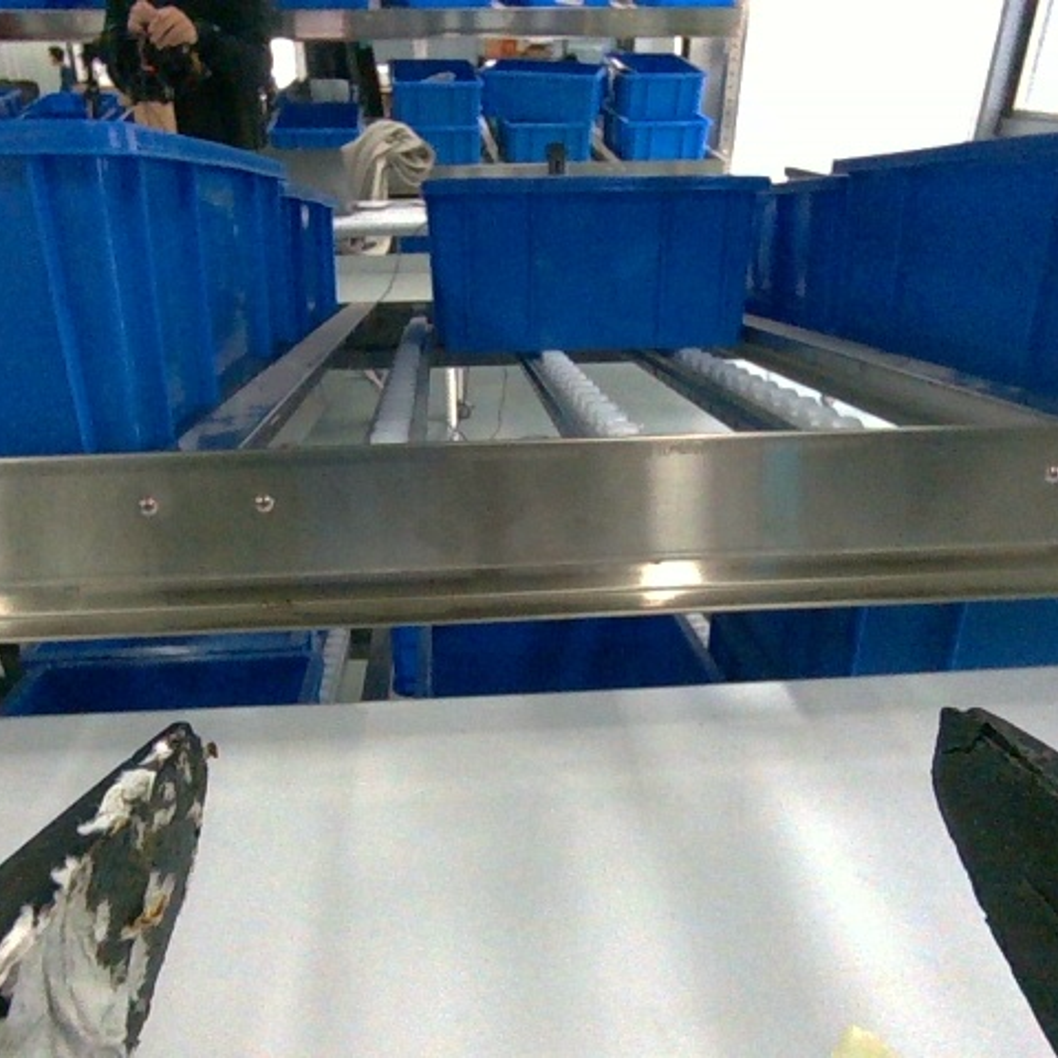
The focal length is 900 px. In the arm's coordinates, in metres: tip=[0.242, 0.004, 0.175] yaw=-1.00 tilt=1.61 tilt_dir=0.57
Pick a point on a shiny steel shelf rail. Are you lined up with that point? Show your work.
Shiny steel shelf rail: at (307, 538)
Spot straight below the gripper: below the image
Error right in the image ~ -0.105 m
Error up in the image ~ 0.329 m
Image right, in the arm's axes = (cos(yaw), sin(yaw)) = (cos(-1.00), sin(-1.00)) = (0.540, -0.841)
Image up, in the arm's axes = (-sin(yaw), cos(yaw)) = (0.841, 0.540)
Move = error right * image right + error up * image up = -0.105 * (0.540, -0.841) + 0.329 * (0.841, 0.540) = (0.220, 0.266) m
Goal = tip + move = (0.242, 0.004) + (0.220, 0.266) = (0.462, 0.270) m
Distance to move = sqrt(0.220**2 + 0.266**2) = 0.345 m
Lined up (within 0.02 m)? 0.345 >= 0.02, so no
